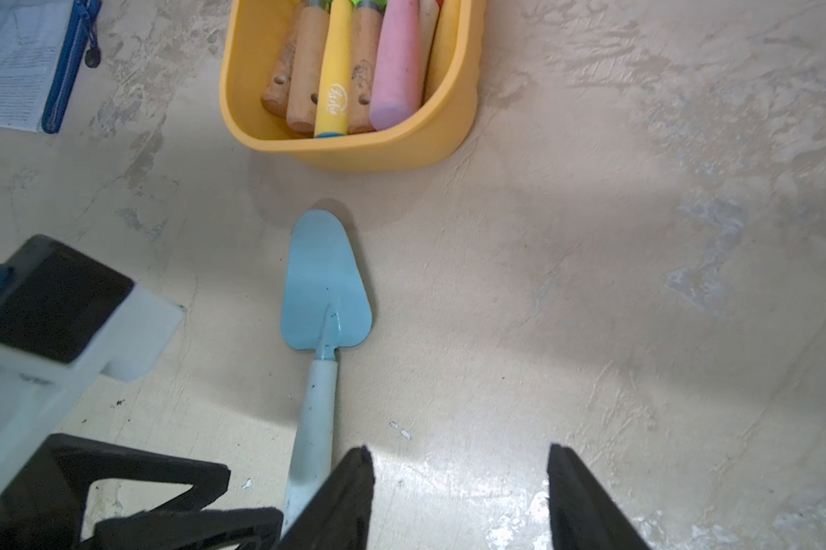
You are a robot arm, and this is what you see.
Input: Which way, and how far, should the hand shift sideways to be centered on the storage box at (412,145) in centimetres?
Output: Left 2.8 cm.
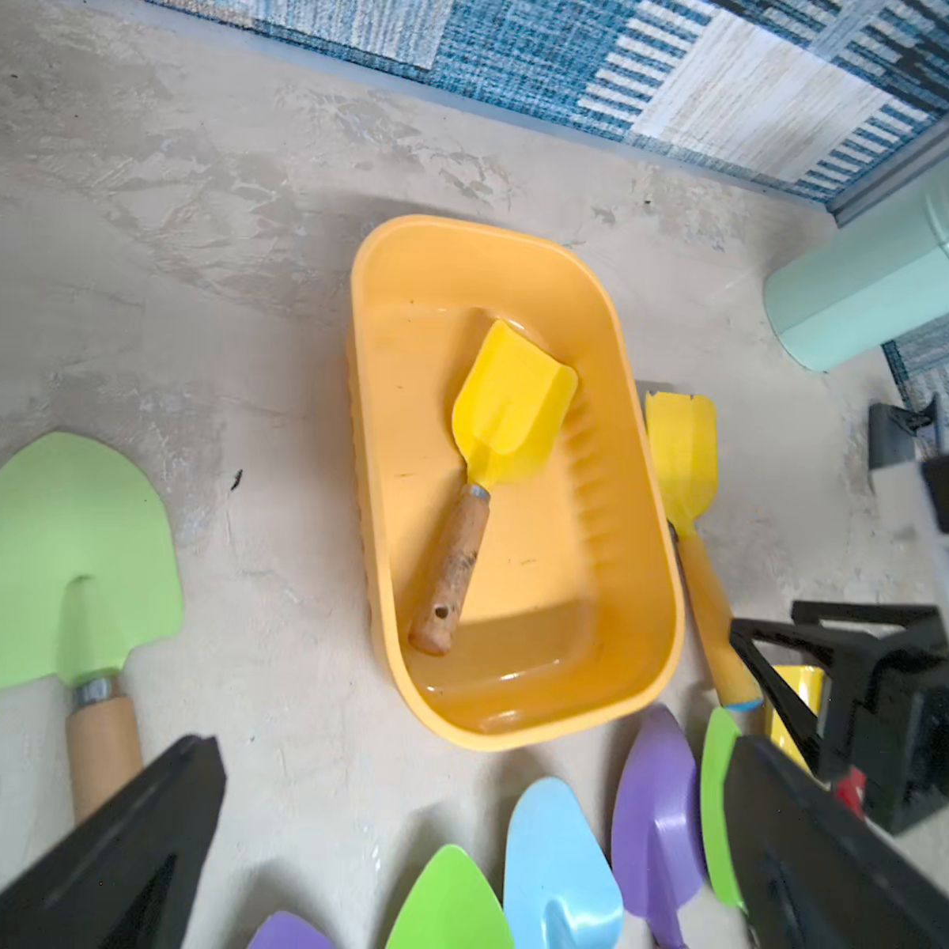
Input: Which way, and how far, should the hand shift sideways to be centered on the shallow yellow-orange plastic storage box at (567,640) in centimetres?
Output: Right 5.4 cm.
